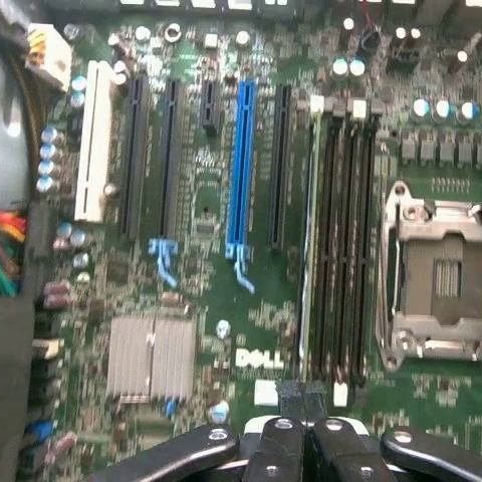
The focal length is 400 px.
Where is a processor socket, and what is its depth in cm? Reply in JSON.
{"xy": [445, 265], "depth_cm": 21.6}
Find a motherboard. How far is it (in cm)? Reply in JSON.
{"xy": [295, 201], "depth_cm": 22.1}
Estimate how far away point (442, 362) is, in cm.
21.6
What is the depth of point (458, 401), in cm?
21.5
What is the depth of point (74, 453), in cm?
21.7
